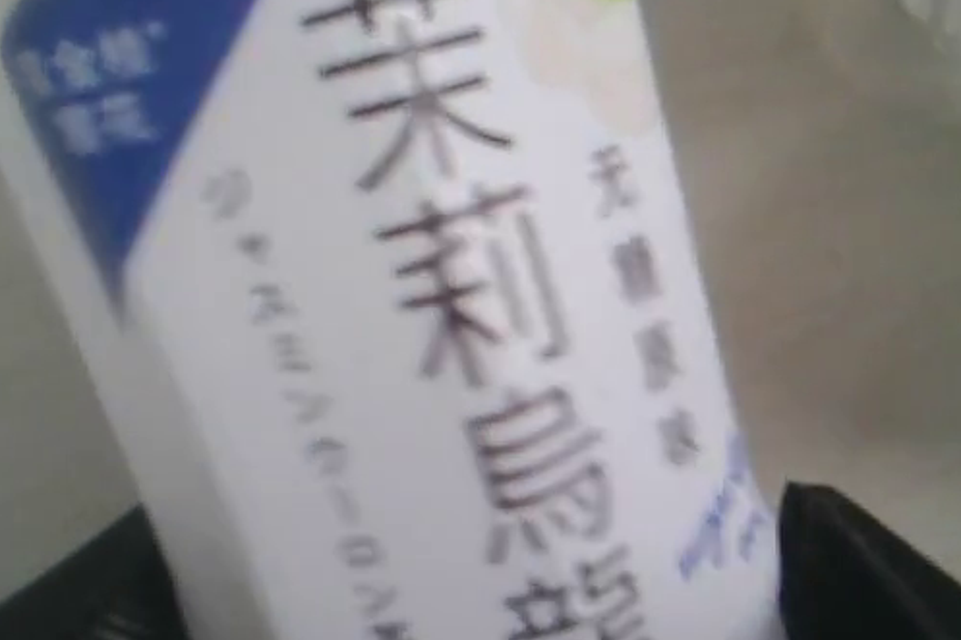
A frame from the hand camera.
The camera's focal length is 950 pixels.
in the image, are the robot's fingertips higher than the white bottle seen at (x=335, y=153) no
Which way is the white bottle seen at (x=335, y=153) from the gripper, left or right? left
